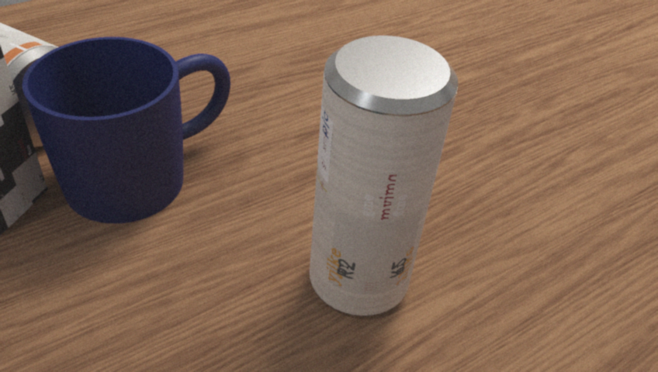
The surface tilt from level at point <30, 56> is 45 degrees.
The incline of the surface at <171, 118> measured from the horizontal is 88 degrees.
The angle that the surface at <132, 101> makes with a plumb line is 3 degrees.
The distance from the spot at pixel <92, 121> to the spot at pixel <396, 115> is 0.155 m.
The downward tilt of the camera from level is 43 degrees.
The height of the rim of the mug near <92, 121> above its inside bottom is 0.073 m.
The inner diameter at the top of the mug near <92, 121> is 0.072 m.
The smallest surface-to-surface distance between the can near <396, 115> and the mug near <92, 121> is 0.089 m.
